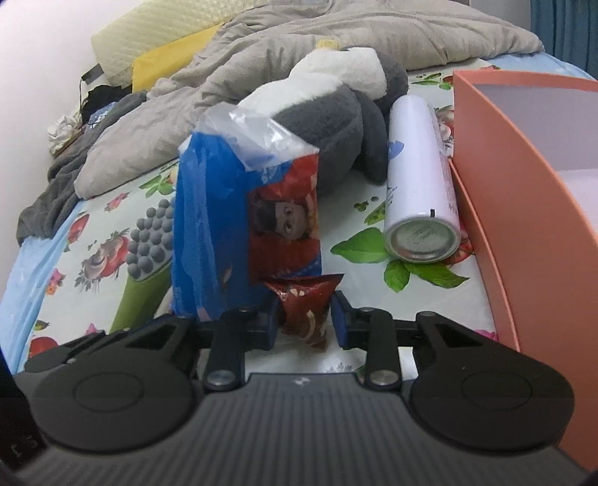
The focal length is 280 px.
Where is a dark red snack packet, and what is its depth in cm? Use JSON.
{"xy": [304, 310], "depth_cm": 14.4}
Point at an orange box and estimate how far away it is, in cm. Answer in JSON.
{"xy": [523, 208], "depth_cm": 11.1}
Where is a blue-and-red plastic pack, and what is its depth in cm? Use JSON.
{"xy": [243, 227], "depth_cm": 15.7}
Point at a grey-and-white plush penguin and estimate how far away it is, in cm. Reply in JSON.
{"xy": [328, 112], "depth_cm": 21.4}
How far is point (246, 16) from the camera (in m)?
0.628
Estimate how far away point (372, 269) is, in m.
0.219
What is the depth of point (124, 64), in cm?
121.6
